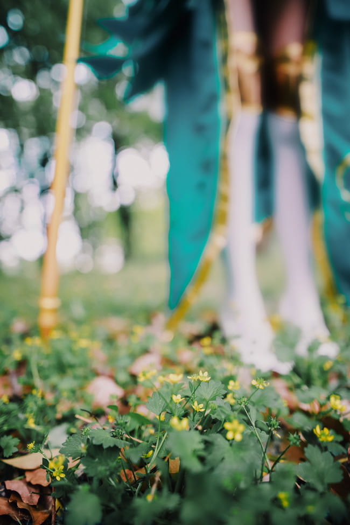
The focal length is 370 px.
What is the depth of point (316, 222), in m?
0.383
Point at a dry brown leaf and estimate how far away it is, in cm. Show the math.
Position in the image: (104, 391)
Edges: (85, 389), (123, 393)
Apparent size = sqrt((123 - 85)**2 + (393 - 389)**2) = 38 px
True size ~ 2.6 cm
Distance from the camera = focal length * true size / apparent size = 370 * 2.6 / 38 = 25.3 cm
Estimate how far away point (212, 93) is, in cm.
33.5
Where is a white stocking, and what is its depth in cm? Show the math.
Position in the image: (242, 252)
Edges: (242, 112), (250, 362)
Apparent size = sqrt((250 - 242)**2 + (362 - 112)**2) = 250 px
True size ~ 23.4 cm
Distance from the camera = focal length * true size / apparent size = 370 * 23.4 / 250 = 34.6 cm
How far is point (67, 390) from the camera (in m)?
0.243
